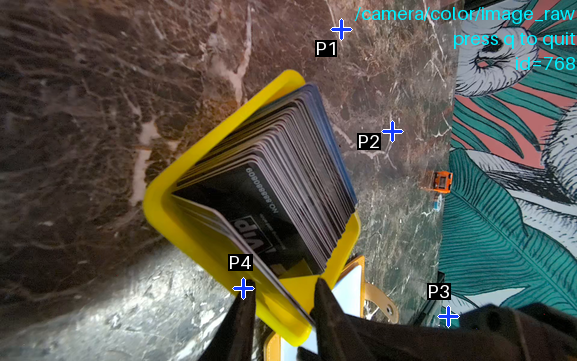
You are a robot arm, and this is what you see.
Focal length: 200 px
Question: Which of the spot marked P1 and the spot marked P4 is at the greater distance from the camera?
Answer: the spot marked P1

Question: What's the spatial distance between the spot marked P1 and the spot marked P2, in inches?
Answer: roughly 6.3 inches

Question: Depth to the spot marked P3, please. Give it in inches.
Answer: roughly 24.4 inches

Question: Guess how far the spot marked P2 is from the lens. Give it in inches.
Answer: roughly 11.5 inches

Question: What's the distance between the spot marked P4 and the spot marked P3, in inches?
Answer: roughly 32.8 inches

